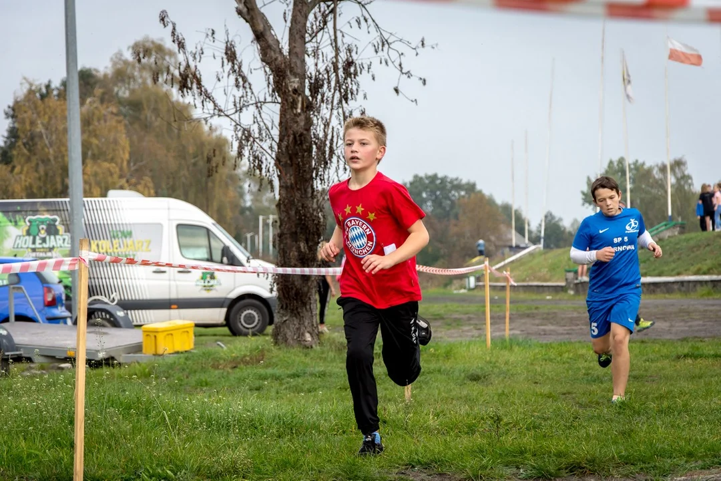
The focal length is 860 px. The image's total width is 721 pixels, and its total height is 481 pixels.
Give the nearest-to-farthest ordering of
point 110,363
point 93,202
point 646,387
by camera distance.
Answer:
point 646,387 < point 110,363 < point 93,202

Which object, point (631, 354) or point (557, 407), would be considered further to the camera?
point (631, 354)

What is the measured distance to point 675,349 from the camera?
1116 centimetres

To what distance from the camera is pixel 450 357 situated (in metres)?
11.2

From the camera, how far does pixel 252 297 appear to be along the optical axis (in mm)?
18000

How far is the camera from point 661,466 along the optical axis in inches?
189

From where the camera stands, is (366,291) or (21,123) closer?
(366,291)

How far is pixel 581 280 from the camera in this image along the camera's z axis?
3238 centimetres

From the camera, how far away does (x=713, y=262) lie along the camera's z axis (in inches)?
1141

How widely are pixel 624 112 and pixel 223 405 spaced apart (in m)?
42.3

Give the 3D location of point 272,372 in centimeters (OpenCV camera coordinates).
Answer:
(-102, 152, 990)

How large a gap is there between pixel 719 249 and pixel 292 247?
22.5m

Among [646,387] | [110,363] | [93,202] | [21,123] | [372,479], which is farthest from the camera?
[21,123]

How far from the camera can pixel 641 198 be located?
76.8m

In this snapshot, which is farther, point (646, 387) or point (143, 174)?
point (143, 174)

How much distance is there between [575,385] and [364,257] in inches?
151

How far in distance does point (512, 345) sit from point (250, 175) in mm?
4386

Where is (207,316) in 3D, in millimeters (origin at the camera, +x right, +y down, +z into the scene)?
(-3194, 1593, 17953)

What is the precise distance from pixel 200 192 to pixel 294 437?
4245cm

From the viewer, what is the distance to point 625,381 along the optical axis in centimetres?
713

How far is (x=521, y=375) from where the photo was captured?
9.23 metres

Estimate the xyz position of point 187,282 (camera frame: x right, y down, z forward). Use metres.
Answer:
(-3.60, 0.89, 17.98)

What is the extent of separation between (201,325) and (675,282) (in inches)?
639
